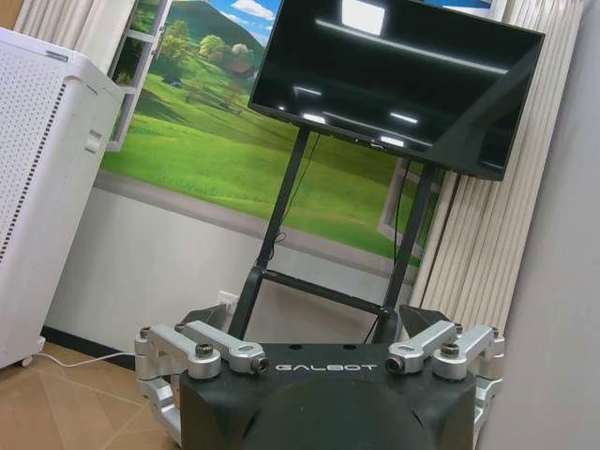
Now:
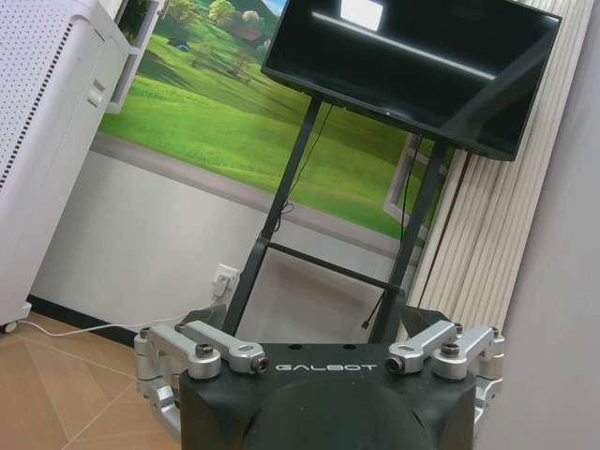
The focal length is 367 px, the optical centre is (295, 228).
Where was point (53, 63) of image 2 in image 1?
[50, 122]
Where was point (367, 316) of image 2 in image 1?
[363, 337]
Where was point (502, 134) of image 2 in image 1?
[489, 154]
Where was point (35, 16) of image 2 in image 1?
[32, 80]
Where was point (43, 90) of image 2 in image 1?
[42, 147]
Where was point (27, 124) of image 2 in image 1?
[29, 180]
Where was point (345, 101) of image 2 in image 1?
[331, 131]
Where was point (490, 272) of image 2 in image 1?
[485, 290]
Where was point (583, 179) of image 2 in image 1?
[574, 195]
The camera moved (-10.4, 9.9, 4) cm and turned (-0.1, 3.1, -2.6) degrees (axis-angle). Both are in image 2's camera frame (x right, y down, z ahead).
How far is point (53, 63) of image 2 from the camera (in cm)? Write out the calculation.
In image 1: (50, 122)
Lens distortion: small
Without the rotation = (50, 122) rotated by (0.1, -3.1, 2.6) degrees = (25, 105)
Shift in y = 105 - 63 = 42 px
Pixels from centre = 105 - 228 = -123 px
Depth = (focal length · move down - pixels from centre · move ahead) / shift = (367 · 9.9 - (-123) · 4) / 42 = (3633.3 - (-492)) / 42 = 4125.3 / 42 = 98.2 cm
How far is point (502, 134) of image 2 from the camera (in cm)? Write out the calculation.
In image 1: (489, 154)
Lens distortion: small
Without the rotation = (489, 154) rotated by (0.1, -3.1, 2.6) degrees = (467, 164)
Shift in x = 467 - 502 = -35 px
Pixels from centre = 467 - 295 = 172 px
Depth = (focal length · move right - pixels from centre · move ahead) / shift = (367 · (-10.4) - 172 · 4) / (-35) = (-3816.8 - 688) / (-35) = -4504.8 / (-35) = 128.7 cm
